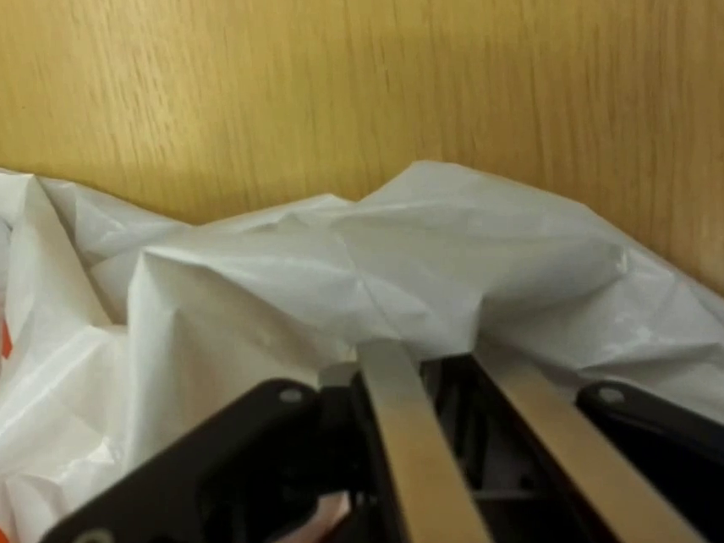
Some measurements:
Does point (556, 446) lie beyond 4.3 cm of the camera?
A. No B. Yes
B. Yes
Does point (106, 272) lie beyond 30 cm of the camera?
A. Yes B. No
B. No
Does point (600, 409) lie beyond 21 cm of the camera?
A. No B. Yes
A. No
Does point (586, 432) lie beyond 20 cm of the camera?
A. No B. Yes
A. No
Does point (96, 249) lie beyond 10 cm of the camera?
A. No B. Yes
B. Yes
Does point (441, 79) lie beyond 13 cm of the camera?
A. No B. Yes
B. Yes
